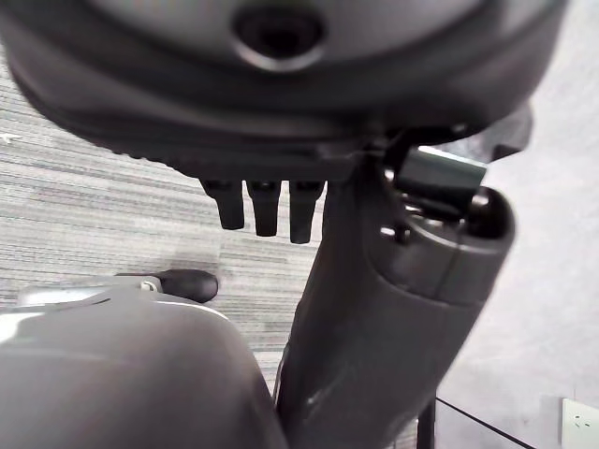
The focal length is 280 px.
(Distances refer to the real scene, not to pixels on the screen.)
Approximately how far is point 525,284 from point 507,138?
0.709 m

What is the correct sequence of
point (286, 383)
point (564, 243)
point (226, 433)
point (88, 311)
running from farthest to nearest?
point (564, 243) → point (88, 311) → point (226, 433) → point (286, 383)

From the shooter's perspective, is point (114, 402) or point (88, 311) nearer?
point (114, 402)

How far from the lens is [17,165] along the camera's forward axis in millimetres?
516

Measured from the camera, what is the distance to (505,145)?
0.141ft

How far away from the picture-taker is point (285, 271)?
0.677m

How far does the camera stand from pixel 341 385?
0.071m

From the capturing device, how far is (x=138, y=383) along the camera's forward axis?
0.315 feet

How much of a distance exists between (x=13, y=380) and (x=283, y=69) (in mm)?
125

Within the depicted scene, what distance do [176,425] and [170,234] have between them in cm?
52.6

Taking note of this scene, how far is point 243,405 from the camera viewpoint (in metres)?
0.105

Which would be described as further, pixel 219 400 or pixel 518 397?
pixel 518 397

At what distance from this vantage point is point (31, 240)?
515mm

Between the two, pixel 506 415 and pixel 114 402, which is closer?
pixel 114 402

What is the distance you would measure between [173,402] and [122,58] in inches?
3.88

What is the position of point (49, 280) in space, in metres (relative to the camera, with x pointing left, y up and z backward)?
(0.463, -0.086, -0.519)

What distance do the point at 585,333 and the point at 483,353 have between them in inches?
8.16

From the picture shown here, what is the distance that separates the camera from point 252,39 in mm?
35

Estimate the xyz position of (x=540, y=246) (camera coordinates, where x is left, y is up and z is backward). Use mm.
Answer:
(-485, -26, -571)

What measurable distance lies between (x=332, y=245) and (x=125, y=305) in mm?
143

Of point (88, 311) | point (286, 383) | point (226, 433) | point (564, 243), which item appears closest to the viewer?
point (286, 383)

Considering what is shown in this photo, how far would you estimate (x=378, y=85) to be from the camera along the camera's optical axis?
38 mm

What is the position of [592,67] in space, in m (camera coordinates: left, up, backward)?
(-0.552, 0.313, -0.518)
